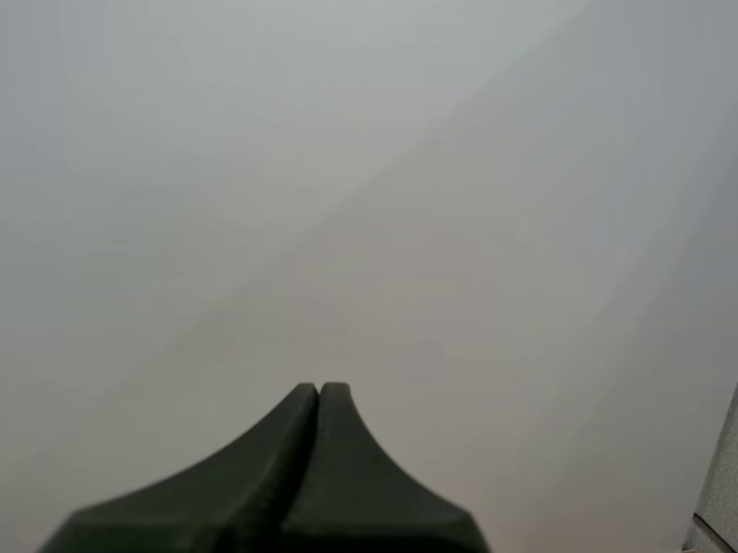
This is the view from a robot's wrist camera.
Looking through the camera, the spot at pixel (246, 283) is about 275 mm away.
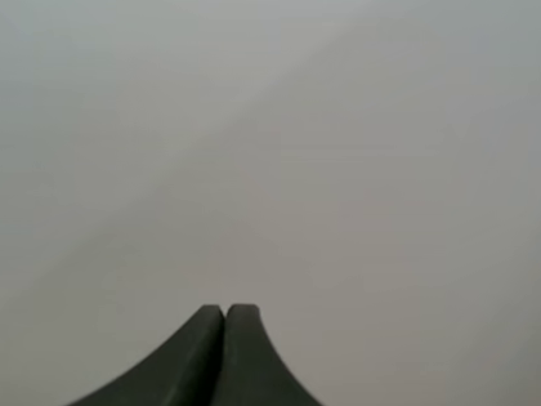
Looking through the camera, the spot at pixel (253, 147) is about 275 mm away.
